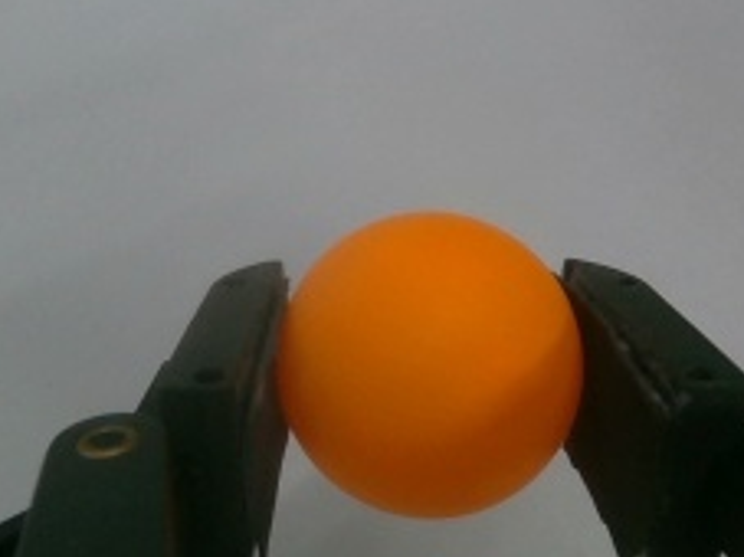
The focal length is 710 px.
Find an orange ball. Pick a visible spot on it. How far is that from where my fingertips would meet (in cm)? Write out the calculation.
Where the fingertips would meet: pixel (415, 322), depth ≈ 11.4 cm
Orange ball: pixel (427, 352), depth ≈ 7.5 cm
Forward = object depth − fingertip depth = 7.5 − 11.4 = -3.9 cm
Right of the fingertips ≈ -0.2 cm
Down from the fingertips ≈ 0.1 cm
Distance = √(forward² + right² + down²) = √((-3.9)² + (-0.2)² + 0.1²) = 3.9 cm
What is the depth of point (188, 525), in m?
0.073
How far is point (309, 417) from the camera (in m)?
0.084
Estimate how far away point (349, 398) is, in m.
0.079
